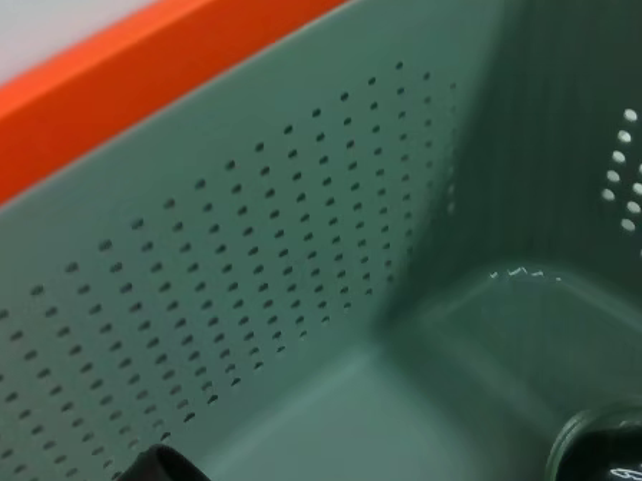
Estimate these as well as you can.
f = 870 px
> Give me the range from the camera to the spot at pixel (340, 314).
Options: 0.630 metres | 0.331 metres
0.331 metres
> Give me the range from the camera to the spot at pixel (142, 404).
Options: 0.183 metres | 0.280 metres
0.280 metres
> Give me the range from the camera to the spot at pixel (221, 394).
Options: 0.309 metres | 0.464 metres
0.309 metres
